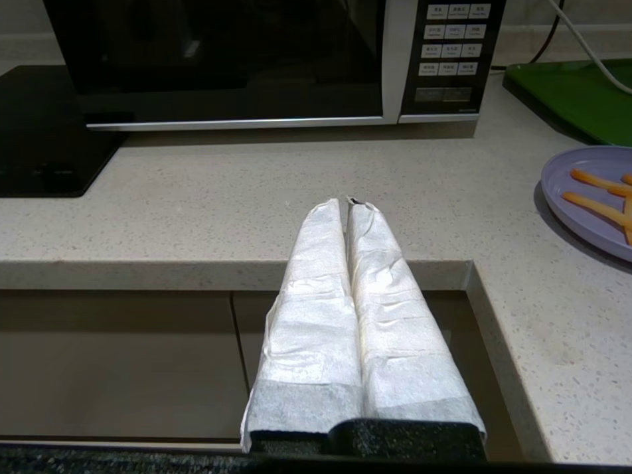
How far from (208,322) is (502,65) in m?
0.680

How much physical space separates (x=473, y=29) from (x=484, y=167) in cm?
14.8

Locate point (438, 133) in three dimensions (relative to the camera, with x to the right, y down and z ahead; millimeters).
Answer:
(155, -132, 549)

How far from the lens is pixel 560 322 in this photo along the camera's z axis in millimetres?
326

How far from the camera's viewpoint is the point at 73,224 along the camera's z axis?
1.362 feet

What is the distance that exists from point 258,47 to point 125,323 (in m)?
0.338

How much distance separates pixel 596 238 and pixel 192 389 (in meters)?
0.480

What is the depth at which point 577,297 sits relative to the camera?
1.132 ft

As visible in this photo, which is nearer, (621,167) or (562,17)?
(621,167)

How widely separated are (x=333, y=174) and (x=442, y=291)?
0.173 metres

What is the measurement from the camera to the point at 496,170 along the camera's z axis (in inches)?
18.92

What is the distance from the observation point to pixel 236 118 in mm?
524

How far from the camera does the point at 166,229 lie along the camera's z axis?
16.15 inches

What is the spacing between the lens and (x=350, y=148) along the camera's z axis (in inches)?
20.64

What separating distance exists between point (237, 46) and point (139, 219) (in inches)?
8.66

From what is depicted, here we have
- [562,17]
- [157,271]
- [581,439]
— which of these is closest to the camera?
[581,439]

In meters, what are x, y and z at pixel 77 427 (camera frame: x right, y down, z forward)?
(-0.356, 0.284, 0.618)

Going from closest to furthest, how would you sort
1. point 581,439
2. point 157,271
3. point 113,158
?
point 581,439, point 157,271, point 113,158

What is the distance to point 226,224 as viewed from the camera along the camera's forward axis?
0.415 meters

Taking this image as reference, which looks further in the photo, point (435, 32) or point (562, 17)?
point (562, 17)

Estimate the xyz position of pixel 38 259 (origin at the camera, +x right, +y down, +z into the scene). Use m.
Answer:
(-0.253, 0.021, 0.378)

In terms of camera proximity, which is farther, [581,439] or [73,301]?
[73,301]

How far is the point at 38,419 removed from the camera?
0.599 m
